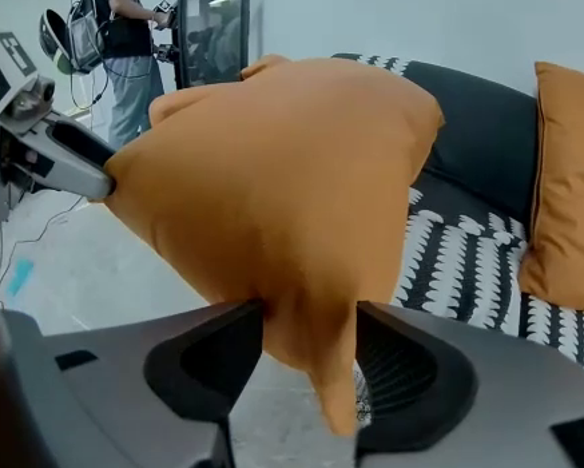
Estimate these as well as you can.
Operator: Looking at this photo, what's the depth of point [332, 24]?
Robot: 52.5 cm
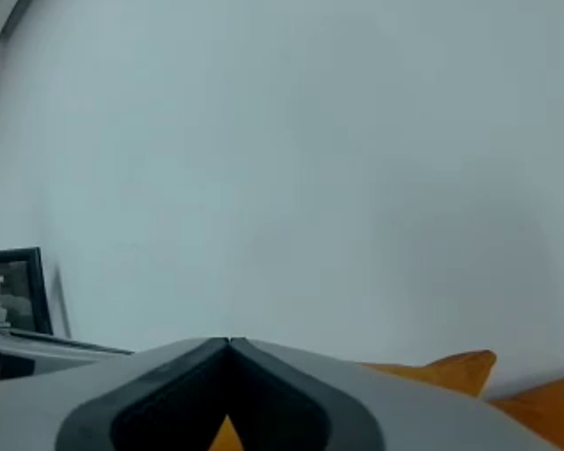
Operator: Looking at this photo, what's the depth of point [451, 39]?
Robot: 33.5 cm
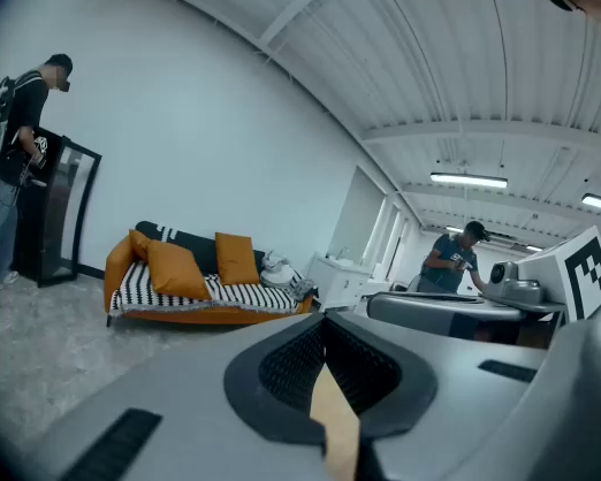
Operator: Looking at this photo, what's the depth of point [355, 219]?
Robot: 304.9 cm
